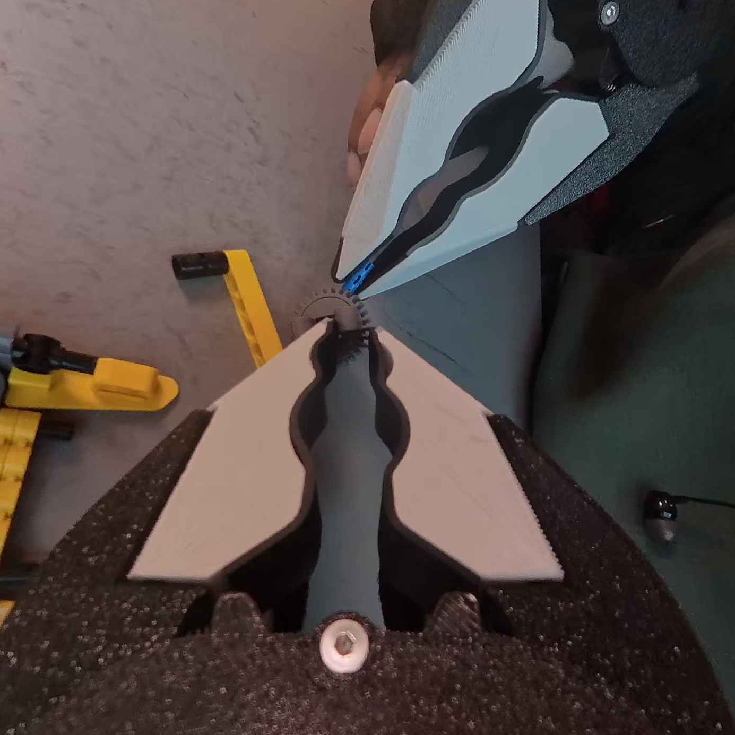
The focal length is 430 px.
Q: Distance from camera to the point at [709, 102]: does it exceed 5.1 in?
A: Yes.
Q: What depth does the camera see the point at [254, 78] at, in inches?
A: Approximately 7.0 in.
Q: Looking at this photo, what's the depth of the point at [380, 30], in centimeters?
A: Approximately 23.4 cm.
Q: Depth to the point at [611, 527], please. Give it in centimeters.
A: Approximately 7.2 cm.
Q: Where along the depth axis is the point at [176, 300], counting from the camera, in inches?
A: Approximately 5.3 in.
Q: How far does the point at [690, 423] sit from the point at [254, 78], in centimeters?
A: Approximately 24.1 cm.
